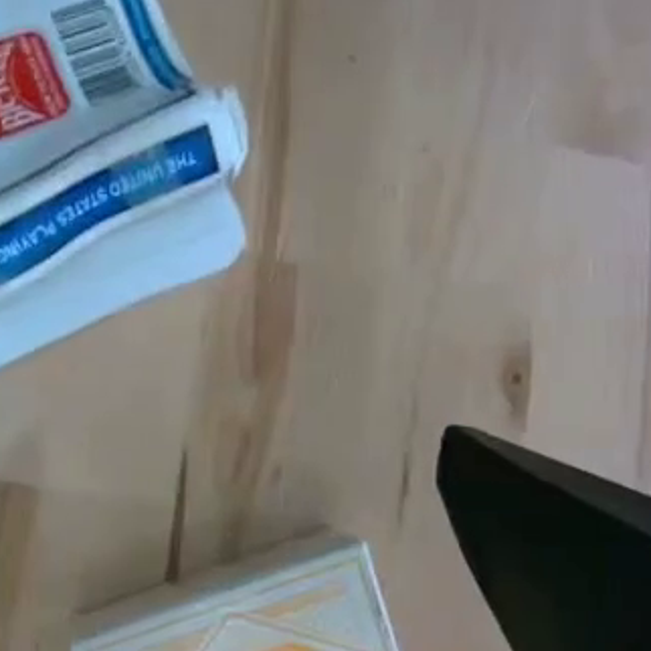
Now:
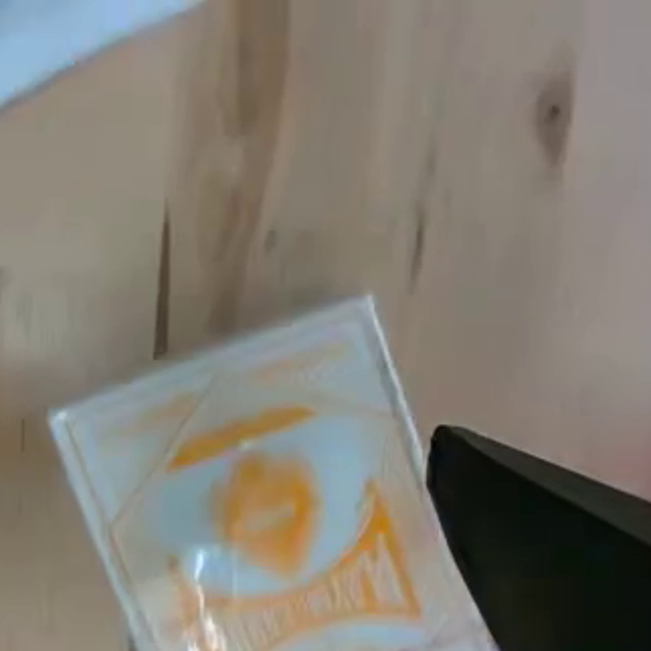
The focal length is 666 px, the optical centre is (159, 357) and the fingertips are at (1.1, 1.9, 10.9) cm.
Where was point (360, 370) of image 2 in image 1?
[357, 615]
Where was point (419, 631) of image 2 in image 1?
out of view
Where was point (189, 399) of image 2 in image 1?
[201, 636]
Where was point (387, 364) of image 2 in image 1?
[381, 611]
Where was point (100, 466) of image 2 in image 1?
out of view
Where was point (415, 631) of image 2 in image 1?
out of view
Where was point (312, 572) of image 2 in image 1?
out of view
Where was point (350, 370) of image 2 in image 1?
[348, 614]
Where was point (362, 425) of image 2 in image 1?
out of view
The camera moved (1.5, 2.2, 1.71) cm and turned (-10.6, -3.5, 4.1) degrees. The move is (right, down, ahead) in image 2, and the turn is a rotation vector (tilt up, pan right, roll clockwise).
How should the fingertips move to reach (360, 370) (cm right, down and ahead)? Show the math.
Match in image 1: (357, 615)
Lens distortion: small
Without the rotation = (357, 615) rotated by (10.6, 3.5, -4.1) degrees = (404, 470)
Shift in y = 470 − 370 = 100 px
Pixels from centre = 470 − 357 = 113 px
Depth = (focal length × move down − pixels from centre × move ahead) ÷ shift = (666 × 2.2 − 113 × 1.71) ÷ 100 = (1465.2 − 193.23) ÷ 100 = 1271.97 ÷ 100 = 12.7 cm
Right of the camera = (x − centre x) × depth ÷ focal length = (360 − 159) × 12.7 ÷ 666 = 3.8 cm
Down from the camera = (y − centre y) × depth ÷ focal length = (370 − 357) × 12.7 ÷ 666 = 0.2 cm
Offset = (right, down, depth) − fingertips = (3.8, 0.2, 12.7) − (1.1, 1.9, 10.9) = (2.7, -1.7, 1.8) cm
Would closing now pinch that exact spot? no
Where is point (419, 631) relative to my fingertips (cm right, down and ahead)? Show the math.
Match in image 1: out of view, so can't triangulate
Depth ≈ 13.2 cm
Right of the camera = (x − centre x) × depth ÷ focal length = (419 − 159) × 13.2 ÷ 666 = 5.2 cm
Down from the camera = (y − centre y) × depth ÷ focal length = (631 − 357) × 13.2 ÷ 666 = 5.4 cm
Offset = (right, down, depth) − fingertips = (5.2, 5.4, 13.2) − (1.1, 1.9, 10.9) = (4.1, 3.5, 2.3) cm
Would closing now pinch that exact spot? no
